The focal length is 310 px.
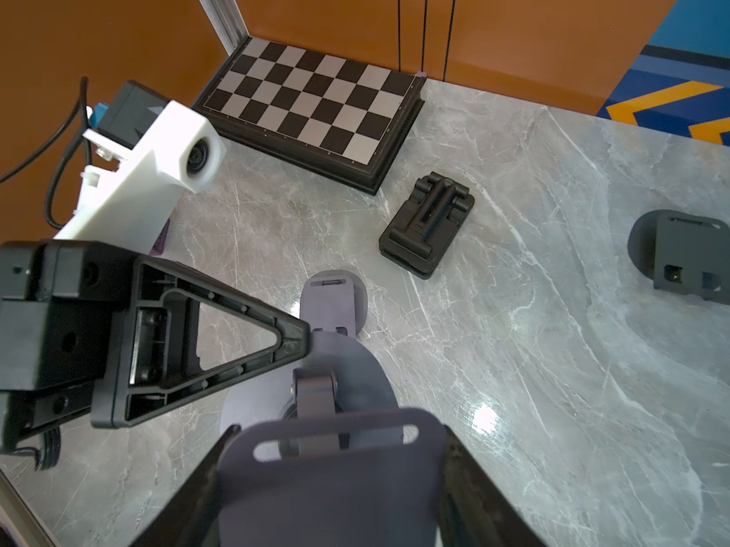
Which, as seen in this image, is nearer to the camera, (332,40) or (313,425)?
(313,425)

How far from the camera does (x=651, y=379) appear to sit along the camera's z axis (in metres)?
0.314

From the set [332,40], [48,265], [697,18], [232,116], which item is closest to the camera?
[48,265]

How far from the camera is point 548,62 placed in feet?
1.279

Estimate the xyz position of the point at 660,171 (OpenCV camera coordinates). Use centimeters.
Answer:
(33.4, -10.9, 37.7)

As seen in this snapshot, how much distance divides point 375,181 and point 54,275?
0.350 m

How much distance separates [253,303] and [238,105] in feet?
1.356

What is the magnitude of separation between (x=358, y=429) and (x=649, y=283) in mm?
392

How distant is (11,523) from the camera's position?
330mm

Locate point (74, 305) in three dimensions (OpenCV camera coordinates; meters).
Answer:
(-0.107, 0.011, 0.104)

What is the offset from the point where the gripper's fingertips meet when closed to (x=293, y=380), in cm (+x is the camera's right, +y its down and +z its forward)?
(-2.6, -0.2, 4.7)

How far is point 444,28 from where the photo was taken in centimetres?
41.0

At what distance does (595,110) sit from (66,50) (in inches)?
27.97

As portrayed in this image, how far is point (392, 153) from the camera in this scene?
1.369ft

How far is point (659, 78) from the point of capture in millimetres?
358

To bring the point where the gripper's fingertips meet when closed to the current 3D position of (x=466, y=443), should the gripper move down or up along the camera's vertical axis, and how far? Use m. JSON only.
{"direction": "down", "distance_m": 0.106}

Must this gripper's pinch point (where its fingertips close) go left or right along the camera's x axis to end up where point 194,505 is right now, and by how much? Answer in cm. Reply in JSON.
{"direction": "left", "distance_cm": 2.9}

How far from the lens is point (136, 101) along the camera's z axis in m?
0.139

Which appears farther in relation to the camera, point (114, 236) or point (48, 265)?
point (114, 236)

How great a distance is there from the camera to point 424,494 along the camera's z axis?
8.5 cm

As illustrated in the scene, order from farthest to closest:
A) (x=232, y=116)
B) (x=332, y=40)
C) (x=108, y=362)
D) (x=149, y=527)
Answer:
1. (x=332, y=40)
2. (x=232, y=116)
3. (x=108, y=362)
4. (x=149, y=527)

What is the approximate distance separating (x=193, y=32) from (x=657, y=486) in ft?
2.734

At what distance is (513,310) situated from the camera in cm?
34.6

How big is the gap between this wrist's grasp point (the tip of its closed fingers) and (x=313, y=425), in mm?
22

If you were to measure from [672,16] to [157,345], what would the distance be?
49.5cm

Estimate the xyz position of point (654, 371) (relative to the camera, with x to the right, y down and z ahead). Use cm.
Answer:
(27.0, 8.6, 31.6)

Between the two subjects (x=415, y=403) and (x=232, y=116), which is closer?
(x=415, y=403)
